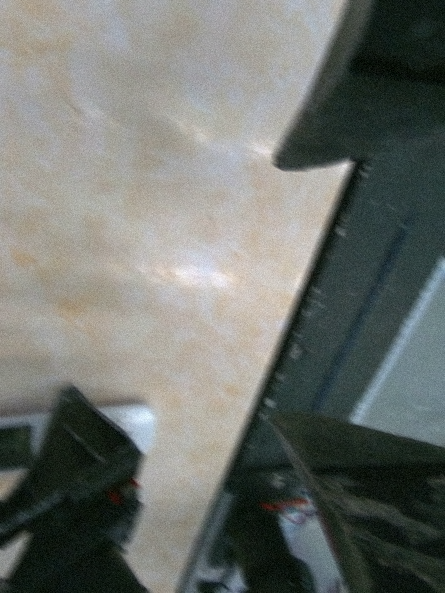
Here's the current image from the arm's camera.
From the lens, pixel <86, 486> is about 23.0 centimetres away.
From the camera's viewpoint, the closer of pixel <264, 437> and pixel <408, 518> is pixel <408, 518>.
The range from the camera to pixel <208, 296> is 31.0 centimetres.
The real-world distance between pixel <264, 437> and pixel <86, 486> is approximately 23.6 centimetres.
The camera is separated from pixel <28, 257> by 25.3 centimetres.
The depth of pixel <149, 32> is 20.5 centimetres.
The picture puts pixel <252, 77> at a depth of 23.2 centimetres.
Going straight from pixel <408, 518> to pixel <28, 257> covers 24.5 centimetres.
